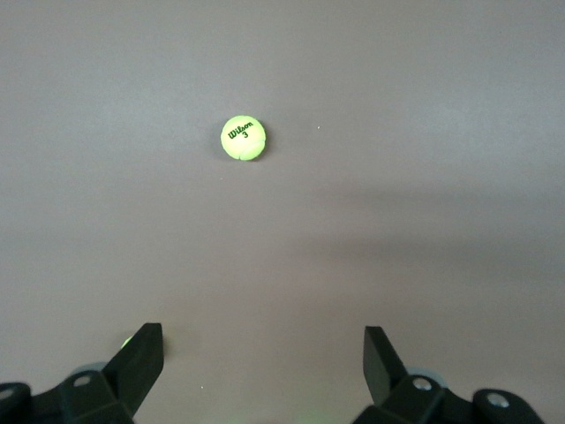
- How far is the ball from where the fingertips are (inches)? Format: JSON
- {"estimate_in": 15.4}
